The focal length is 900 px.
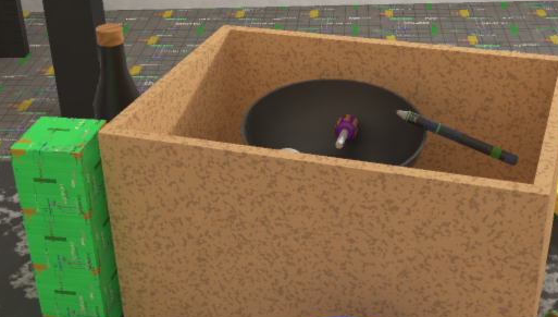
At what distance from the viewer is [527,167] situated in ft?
3.310

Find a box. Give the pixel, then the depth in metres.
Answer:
[69,226], 0.848 metres

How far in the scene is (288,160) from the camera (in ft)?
2.520

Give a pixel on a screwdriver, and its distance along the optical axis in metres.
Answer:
(346, 130), 0.957 metres

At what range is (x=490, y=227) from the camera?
73.1 centimetres

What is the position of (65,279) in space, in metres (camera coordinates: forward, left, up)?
(0.879, 0.208, -0.118)

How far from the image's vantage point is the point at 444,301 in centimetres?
77.9

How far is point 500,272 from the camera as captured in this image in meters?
0.747

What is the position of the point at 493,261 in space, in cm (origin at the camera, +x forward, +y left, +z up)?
(74.5, -17.8, -8.6)

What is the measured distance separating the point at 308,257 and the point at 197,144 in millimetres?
142

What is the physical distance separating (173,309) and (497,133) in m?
0.406

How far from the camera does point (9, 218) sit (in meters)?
1.123

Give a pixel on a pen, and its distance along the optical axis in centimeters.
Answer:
[458, 137], 91.0 centimeters

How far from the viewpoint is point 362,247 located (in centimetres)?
78.3

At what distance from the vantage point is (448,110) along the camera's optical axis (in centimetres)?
101.0

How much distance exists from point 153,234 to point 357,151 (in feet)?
0.846

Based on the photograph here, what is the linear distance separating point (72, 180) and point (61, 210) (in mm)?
37
